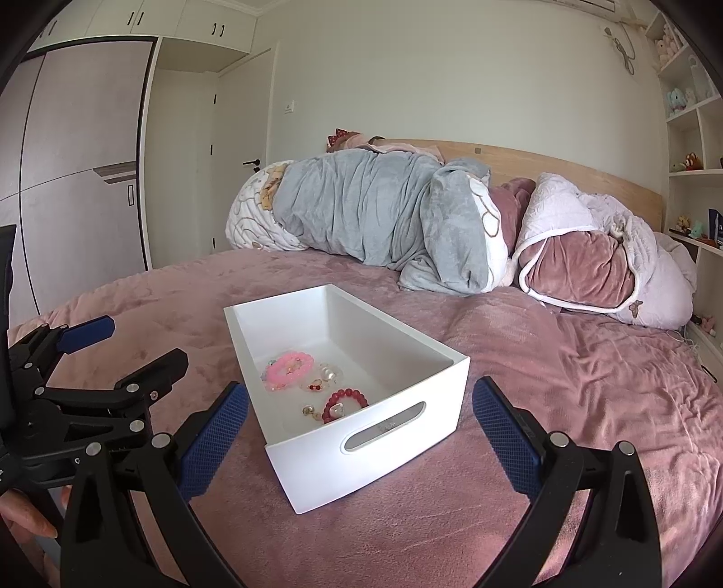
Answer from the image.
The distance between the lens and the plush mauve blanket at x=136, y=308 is 52.5 cm.
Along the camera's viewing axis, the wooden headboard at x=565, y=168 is 92.1 cm out.
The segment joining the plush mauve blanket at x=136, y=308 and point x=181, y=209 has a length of 214.4 cm.
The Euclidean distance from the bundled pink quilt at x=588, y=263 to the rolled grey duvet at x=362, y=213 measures 74.2 cm.
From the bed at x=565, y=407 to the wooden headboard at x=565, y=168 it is 118.5 cm.
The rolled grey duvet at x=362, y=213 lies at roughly 89.9 cm from the camera.
